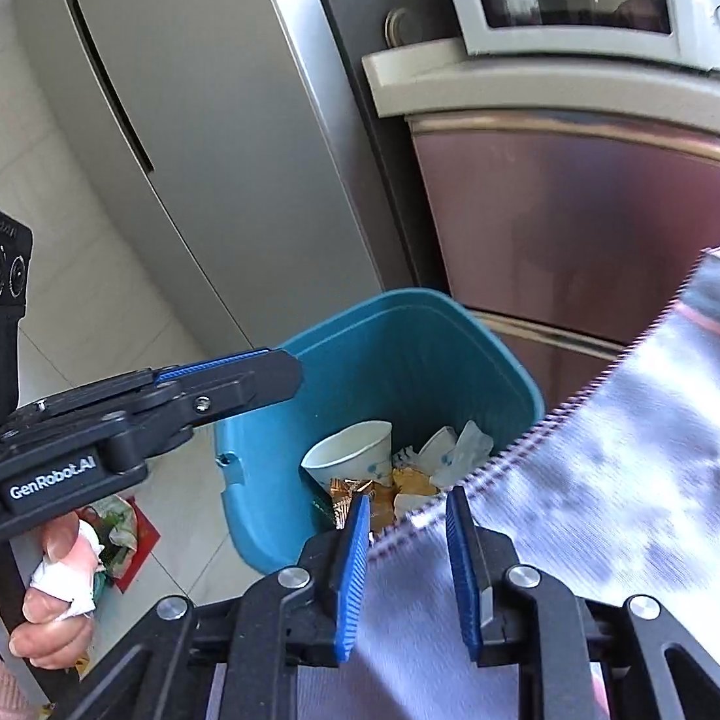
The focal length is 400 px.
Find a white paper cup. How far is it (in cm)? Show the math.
Pixel: (354, 453)
Endpoints: (302, 461), (390, 452)
Apparent size = √((390 - 302)² + (461 - 452)²) = 88 px
Actual size ≈ 8.2 cm
Depth = focal length × actual size / apparent size = 400 × 8.2 / 88 = 37.3 cm
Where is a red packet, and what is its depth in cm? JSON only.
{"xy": [125, 534], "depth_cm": 102.4}
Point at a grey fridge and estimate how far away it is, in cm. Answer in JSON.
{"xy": [194, 136], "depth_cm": 45.8}
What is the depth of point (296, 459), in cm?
35.5
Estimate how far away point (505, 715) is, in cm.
8.9
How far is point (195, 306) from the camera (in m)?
1.020
